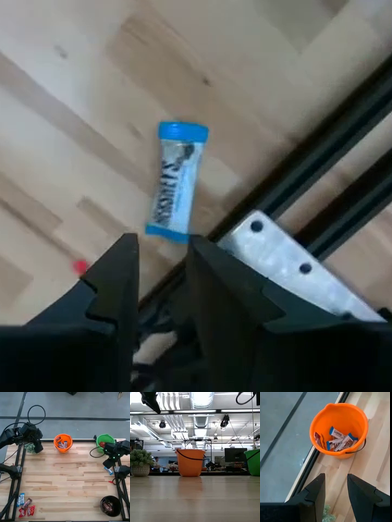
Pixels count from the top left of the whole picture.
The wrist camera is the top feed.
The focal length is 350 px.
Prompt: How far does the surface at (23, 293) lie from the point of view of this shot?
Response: 0.283 m

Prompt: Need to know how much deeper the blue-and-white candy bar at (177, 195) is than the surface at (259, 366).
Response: 0.193 m

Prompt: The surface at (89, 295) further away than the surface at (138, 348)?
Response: nope

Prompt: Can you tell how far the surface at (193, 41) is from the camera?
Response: 0.239 m

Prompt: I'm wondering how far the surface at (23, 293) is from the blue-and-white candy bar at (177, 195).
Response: 0.159 m

